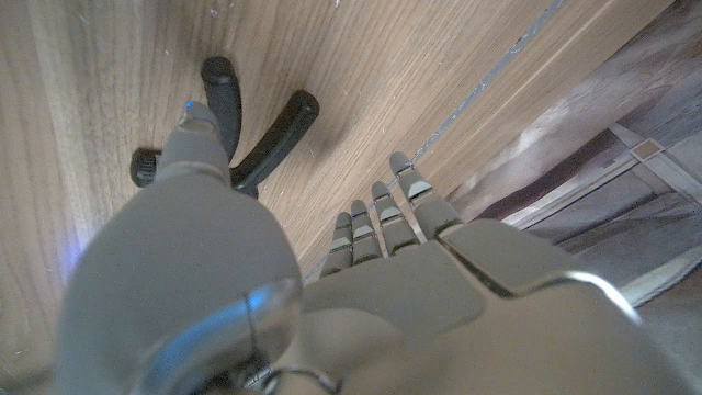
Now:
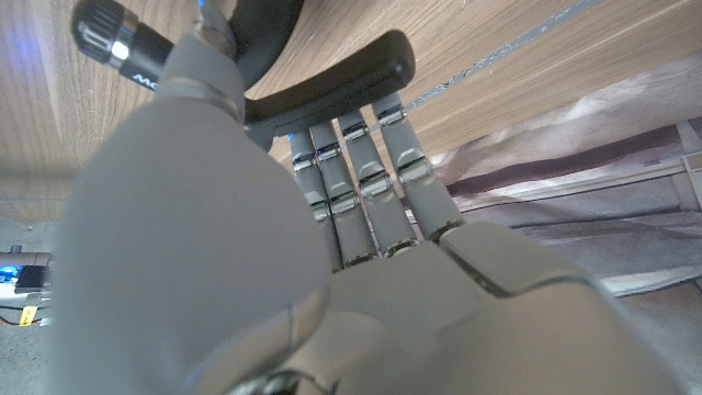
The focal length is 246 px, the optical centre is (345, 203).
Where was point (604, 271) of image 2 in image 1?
[623, 277]
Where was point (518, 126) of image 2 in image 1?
[483, 170]
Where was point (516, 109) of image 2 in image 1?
[472, 160]
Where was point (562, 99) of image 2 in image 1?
[506, 139]
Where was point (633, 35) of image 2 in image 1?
[528, 89]
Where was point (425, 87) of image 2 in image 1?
[385, 181]
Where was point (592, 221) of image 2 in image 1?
[587, 230]
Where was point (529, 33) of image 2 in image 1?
[445, 123]
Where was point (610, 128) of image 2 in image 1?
[559, 147]
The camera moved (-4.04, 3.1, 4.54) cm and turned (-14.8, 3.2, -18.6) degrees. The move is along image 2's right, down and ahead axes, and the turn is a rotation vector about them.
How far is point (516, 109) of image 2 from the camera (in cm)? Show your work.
In image 1: (472, 160)
Lens distortion: small, but non-square pixels can throw off triangulation
Depth ≈ 42.5 cm
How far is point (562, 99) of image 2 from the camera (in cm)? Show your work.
In image 1: (506, 139)
Lens distortion: small, but non-square pixels can throw off triangulation
Depth ≈ 41.4 cm
